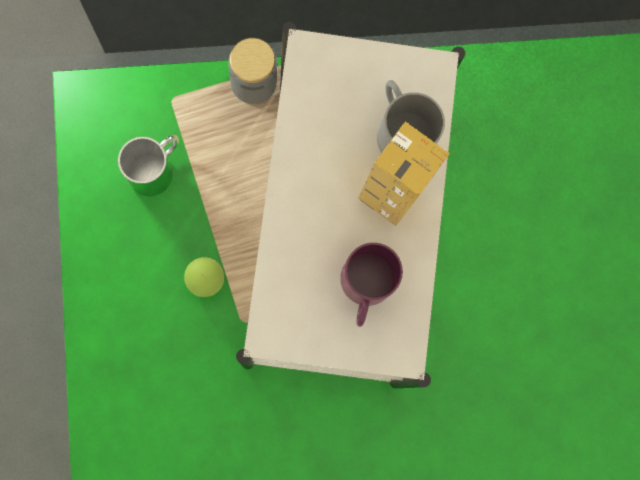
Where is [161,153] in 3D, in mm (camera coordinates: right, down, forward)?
(-286, -156, 1661)

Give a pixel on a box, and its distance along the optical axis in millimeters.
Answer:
(401, 173), 1183 millimeters

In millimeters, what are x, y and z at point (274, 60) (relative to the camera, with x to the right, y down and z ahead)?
(-80, -314, 1613)

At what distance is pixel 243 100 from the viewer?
171.5 centimetres

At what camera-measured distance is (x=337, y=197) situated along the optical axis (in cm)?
139.8

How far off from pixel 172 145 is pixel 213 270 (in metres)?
0.24

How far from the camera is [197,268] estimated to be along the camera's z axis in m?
1.61

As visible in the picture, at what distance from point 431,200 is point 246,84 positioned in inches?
16.80

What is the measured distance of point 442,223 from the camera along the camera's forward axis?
1.72 metres

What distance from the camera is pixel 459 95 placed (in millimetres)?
1758

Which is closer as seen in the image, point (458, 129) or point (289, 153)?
point (289, 153)

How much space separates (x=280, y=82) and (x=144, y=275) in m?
0.43

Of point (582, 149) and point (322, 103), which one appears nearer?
point (322, 103)

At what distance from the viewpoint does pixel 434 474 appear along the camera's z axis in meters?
1.64

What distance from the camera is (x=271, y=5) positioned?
7.431 feet

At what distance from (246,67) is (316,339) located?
0.53 m

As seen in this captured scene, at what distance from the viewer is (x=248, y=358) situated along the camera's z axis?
4.431 ft

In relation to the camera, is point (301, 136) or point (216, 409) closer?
point (301, 136)
